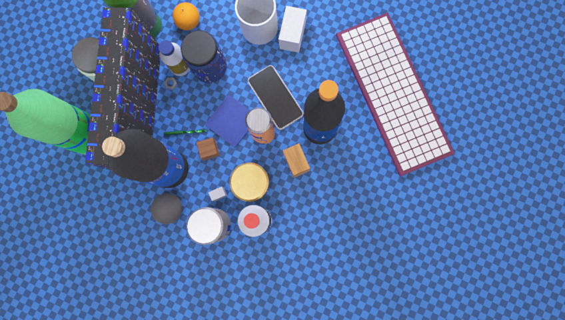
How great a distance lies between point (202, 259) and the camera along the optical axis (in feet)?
3.178

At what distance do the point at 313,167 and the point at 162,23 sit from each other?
0.496 metres

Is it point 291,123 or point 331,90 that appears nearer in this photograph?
point 331,90

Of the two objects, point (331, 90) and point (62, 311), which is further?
point (62, 311)

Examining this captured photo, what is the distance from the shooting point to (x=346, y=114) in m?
1.000

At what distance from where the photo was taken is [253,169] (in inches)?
37.63

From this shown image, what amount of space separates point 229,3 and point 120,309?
73.8cm

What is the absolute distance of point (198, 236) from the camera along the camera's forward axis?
86.6 cm

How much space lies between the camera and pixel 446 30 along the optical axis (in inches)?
40.07

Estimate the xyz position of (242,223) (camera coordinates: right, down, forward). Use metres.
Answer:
(-0.078, 0.124, 0.869)

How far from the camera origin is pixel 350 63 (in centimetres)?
100.3

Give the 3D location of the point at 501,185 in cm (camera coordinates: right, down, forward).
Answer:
(48.0, 5.6, 96.6)

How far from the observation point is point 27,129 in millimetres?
762

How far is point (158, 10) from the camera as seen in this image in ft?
3.448

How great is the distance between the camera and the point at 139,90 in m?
0.914

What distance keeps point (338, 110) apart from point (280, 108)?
0.241 m

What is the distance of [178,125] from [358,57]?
1.443ft

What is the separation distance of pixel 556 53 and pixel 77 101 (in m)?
1.106

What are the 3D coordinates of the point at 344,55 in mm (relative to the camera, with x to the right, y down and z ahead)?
(144, -242, 1015)

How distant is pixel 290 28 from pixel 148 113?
0.365 meters
